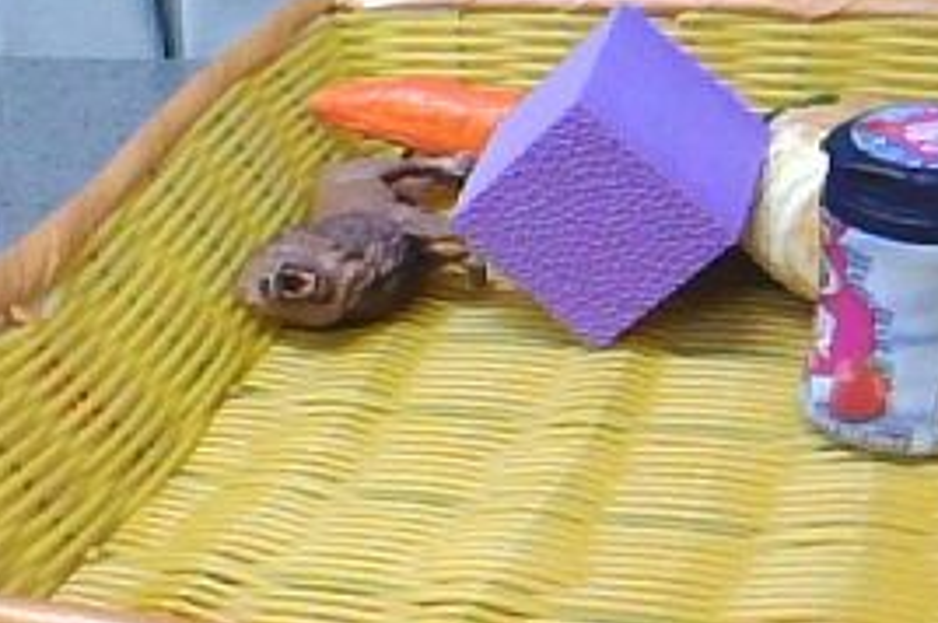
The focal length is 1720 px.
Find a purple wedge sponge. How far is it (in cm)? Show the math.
Location: (614, 180)
Edges: (518, 281), (719, 80)
Span in pixels = sqrt((719 - 518)**2 + (281 - 80)**2) = 284 px
Actual span ~ 7.9 cm
Distance from the camera = focal length * actual span / span in pixels = 1720 * 7.9 / 284 = 47.8 cm
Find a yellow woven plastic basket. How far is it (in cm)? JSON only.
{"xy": [110, 519], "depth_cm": 43.8}
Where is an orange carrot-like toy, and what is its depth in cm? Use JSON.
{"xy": [435, 117], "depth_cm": 56.0}
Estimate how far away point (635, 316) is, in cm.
49.4
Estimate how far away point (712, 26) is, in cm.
57.7
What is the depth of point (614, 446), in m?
0.459
